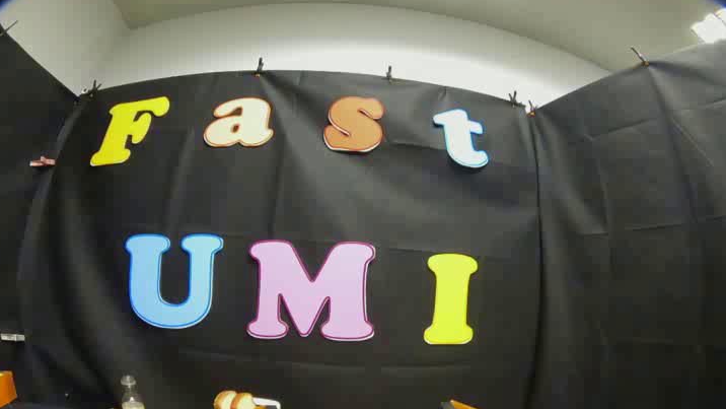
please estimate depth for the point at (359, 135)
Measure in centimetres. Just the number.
110.2
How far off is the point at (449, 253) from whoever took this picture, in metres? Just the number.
1.008
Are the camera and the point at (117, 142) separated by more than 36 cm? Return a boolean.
True
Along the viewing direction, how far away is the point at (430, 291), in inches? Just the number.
37.1
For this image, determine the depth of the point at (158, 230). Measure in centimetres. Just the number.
82.2
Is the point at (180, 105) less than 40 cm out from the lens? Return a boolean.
False
